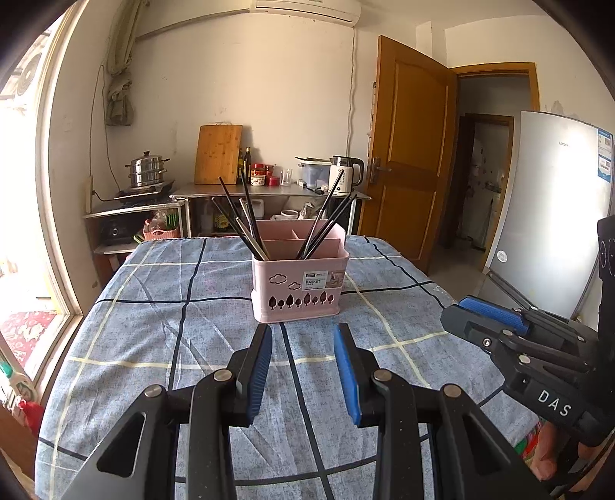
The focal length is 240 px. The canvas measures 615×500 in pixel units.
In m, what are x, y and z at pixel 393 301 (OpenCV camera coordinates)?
(0.179, 0.065, 0.448)

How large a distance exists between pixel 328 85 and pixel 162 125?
4.201 feet

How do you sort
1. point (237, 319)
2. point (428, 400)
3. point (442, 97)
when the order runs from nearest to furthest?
1. point (428, 400)
2. point (237, 319)
3. point (442, 97)

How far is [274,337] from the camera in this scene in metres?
0.342

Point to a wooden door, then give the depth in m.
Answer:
[408,165], 1.473 m

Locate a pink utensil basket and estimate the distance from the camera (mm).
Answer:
[300, 296], 373 mm

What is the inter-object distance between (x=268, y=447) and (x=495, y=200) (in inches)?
171.97

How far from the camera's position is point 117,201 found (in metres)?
1.103

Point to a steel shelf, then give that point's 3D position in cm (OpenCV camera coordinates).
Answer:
(269, 190), at (-21.4, -47.8, 137.9)

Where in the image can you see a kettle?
(346,173)

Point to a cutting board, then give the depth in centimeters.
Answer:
(218, 154), 142.8 centimeters

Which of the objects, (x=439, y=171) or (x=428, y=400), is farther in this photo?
(x=439, y=171)

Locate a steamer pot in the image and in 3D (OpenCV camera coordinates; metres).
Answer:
[147,169], at (-0.958, -0.606, 1.113)

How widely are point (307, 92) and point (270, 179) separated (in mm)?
747

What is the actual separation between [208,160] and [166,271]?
1278 millimetres

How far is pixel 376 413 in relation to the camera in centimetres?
6.4

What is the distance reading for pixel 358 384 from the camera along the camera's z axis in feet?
0.245

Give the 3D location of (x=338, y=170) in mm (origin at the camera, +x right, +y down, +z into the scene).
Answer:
(201, -587, 1312)

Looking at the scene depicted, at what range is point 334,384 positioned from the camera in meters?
0.276

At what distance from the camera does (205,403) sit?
2.43 inches

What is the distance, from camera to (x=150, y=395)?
61 millimetres

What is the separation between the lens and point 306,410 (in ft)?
0.784

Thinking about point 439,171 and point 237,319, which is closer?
point 237,319
